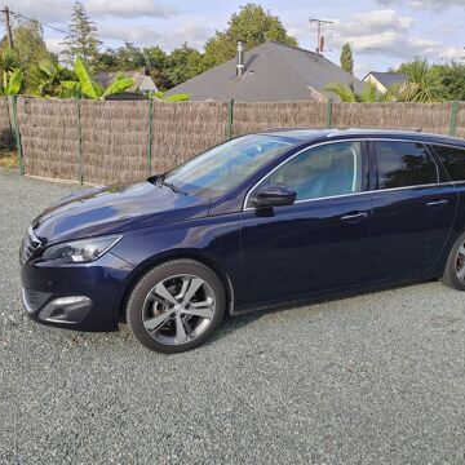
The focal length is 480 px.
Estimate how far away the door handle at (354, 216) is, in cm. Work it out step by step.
Edge pixels: (340, 220), (368, 213)
True size ≈ 21.1 cm
Size in the image = √((368 − 340)² + (220 − 213)²) = 29 px
Depth = focal length × true size / size in the image = 480 × 21.1 / 29 = 349.2 cm
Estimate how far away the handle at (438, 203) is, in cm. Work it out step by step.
Edge pixels: (425, 204), (448, 201)
True size ≈ 19.0 cm
Size in the image = √((448 − 425)² + (204 − 201)²) = 23 px
Depth = focal length × true size / size in the image = 480 × 19.0 / 23 = 396.5 cm
